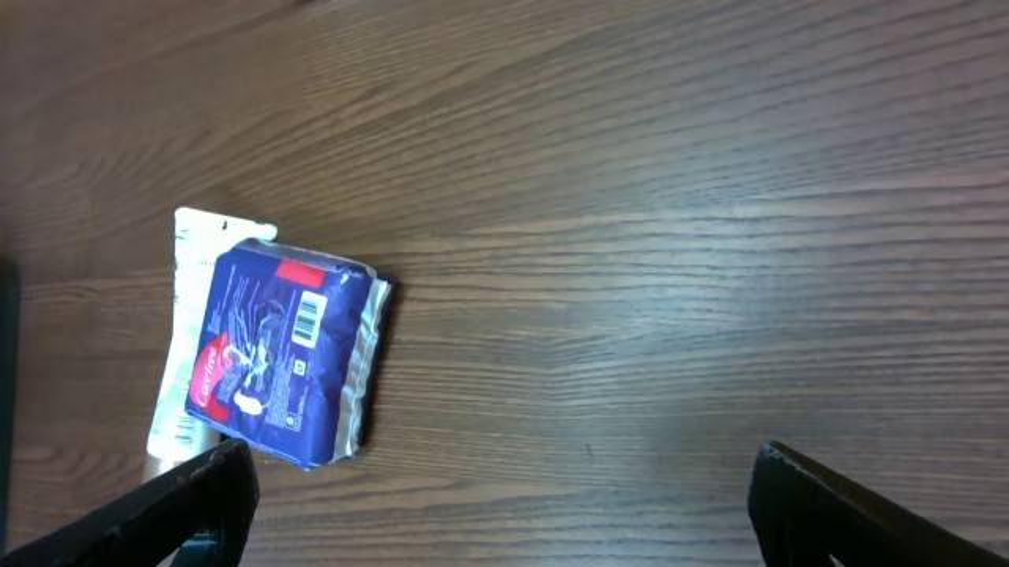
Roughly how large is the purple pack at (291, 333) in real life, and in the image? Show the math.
Real span: about 12.9 cm
Endpoints: (265, 451), (310, 253)
Apparent span = sqrt((310 - 265)^2 + (451 - 253)^2) = 203 px
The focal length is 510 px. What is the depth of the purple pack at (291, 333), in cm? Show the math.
Distance = focal length * real span / apparent span = 510 * 12.9 / 203 = 32.4 cm
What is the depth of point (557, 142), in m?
0.328
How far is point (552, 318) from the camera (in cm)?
31.8
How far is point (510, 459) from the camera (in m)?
0.320
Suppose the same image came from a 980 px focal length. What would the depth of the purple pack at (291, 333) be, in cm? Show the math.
Distance = focal length * real span / apparent span = 980 * 12.9 / 203 = 62.3 cm
